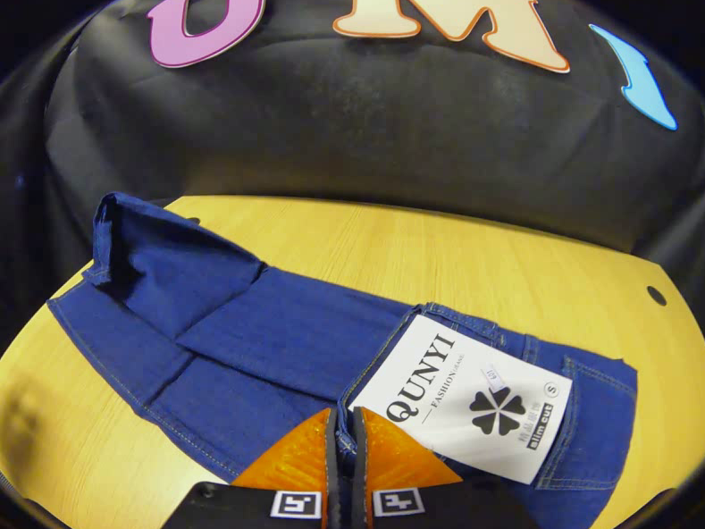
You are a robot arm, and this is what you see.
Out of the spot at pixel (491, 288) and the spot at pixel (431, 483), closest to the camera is the spot at pixel (431, 483).
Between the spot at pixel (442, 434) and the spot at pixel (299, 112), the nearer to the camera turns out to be the spot at pixel (442, 434).
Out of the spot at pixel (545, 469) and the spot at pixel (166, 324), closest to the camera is the spot at pixel (545, 469).
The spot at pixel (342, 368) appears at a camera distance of 21.0 cm.
